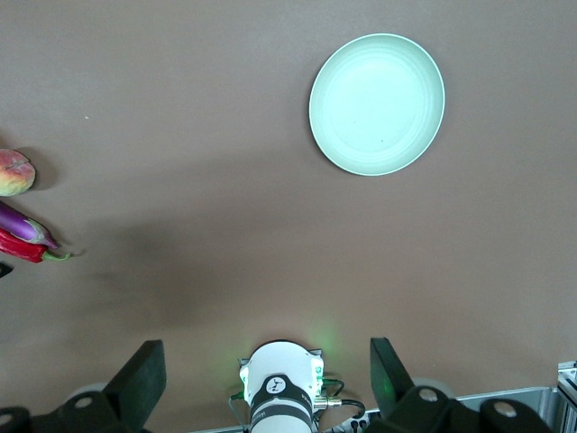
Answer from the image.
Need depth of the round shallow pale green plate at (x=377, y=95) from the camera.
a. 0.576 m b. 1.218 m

a

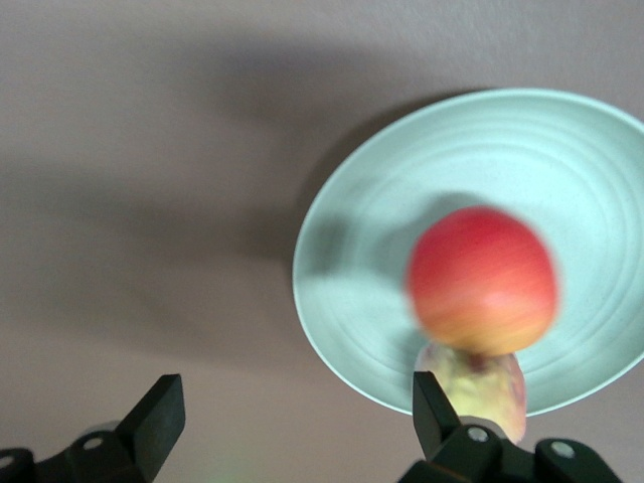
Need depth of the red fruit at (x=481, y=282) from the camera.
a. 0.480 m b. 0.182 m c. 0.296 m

b

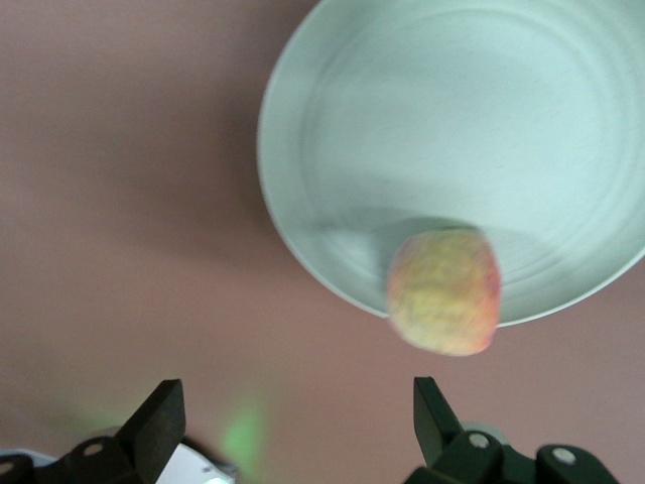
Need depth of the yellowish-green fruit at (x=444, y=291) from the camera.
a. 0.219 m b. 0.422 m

a

